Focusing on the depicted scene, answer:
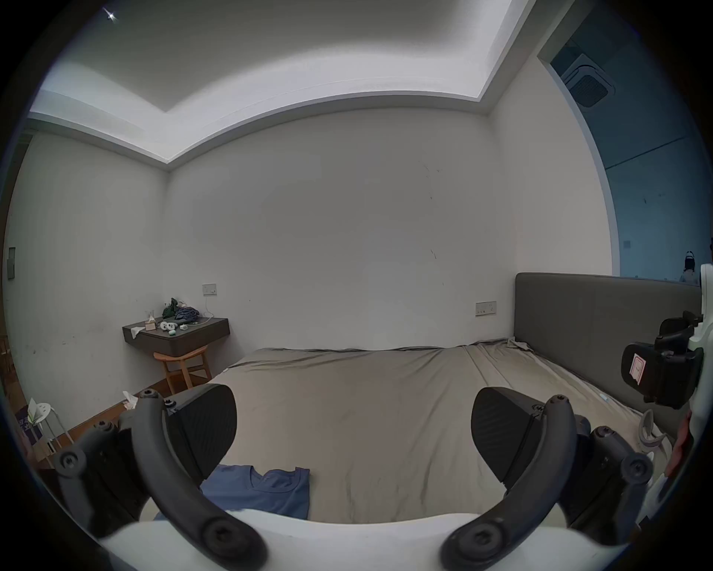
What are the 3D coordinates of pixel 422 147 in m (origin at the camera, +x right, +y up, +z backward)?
(0.479, 1.011, -1.279)

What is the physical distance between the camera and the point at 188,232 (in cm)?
152.9

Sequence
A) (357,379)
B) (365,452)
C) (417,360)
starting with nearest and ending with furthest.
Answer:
1. (365,452)
2. (357,379)
3. (417,360)

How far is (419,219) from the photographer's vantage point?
1.334m

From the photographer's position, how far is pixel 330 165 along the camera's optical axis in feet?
4.458

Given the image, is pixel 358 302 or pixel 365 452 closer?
pixel 365 452

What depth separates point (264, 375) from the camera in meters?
1.076

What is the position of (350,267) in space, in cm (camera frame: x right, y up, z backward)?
(-4.5, 12.9, -140.8)

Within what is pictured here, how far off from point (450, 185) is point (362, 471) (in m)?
1.627

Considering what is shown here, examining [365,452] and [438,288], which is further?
[438,288]

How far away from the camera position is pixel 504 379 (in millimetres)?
811

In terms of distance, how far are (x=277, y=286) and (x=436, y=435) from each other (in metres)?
1.340

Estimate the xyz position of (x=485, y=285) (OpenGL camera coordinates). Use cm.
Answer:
(91.0, 0.8, -132.1)

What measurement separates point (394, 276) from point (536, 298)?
0.968m

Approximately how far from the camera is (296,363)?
4.071ft

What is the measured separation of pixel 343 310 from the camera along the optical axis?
143.9 centimetres

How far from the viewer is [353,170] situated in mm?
1346

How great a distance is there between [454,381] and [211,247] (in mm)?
1997

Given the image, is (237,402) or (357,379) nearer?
(237,402)

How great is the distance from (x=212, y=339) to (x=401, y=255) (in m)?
1.513

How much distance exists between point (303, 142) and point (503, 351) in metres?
2.069

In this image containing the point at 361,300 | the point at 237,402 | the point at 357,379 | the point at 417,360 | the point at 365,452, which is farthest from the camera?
the point at 361,300

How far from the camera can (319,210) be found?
139.5 centimetres
